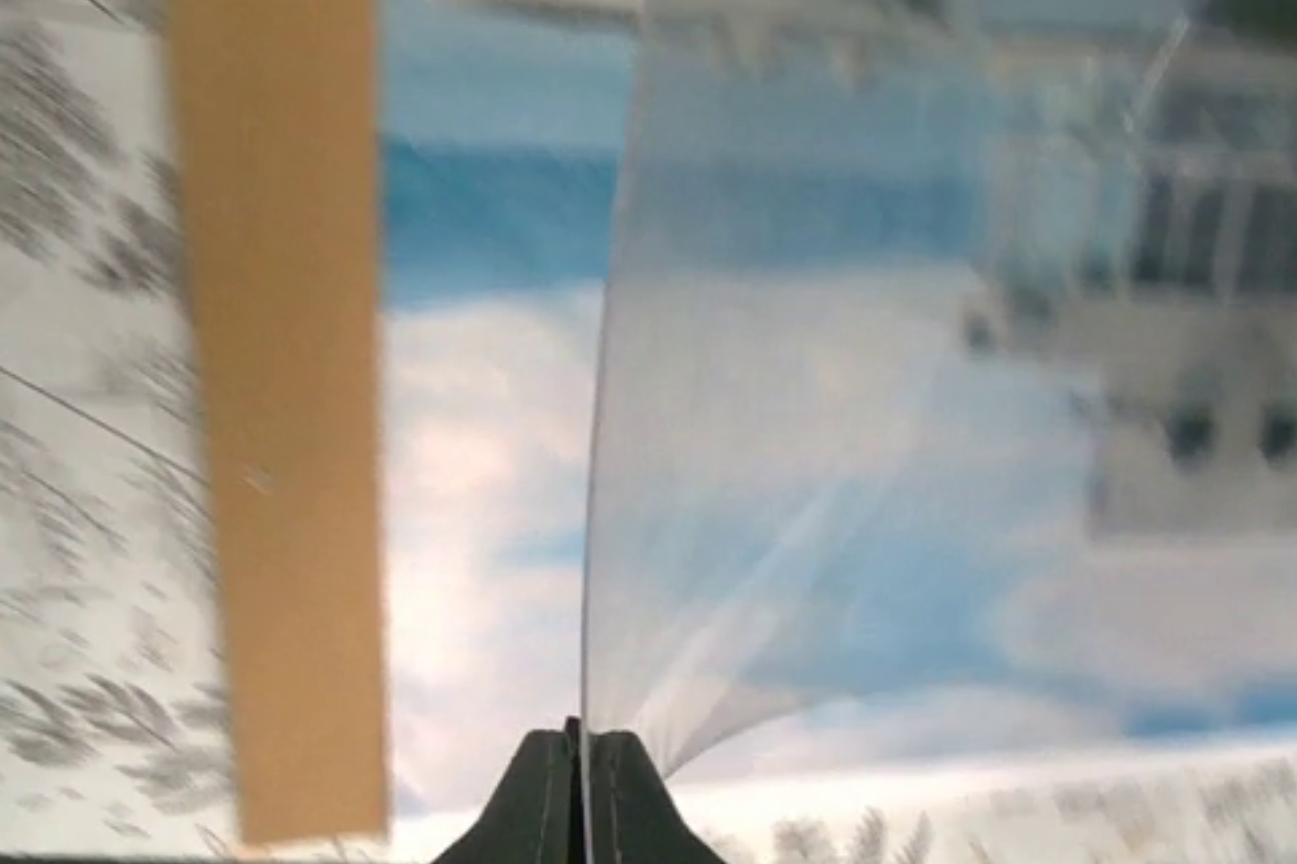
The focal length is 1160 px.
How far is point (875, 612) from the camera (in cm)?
34.2
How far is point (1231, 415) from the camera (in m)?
0.353
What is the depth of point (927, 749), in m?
0.364
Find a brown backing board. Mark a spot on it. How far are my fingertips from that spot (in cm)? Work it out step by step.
Where the fingertips would meet: at (591, 743), depth ≈ 14.9 cm
Brown backing board: at (273, 39), depth ≈ 25.5 cm
Ahead = object depth − fingertip depth = 25.5 − 14.9 = 10.6 cm
Right of the fingertips ≈ -7.2 cm
Down from the fingertips ≈ -14.2 cm
Total distance = √(ahead² + right² + down²) = √(10.6² + (-7.2)² + (-14.2)²) = 19.1 cm
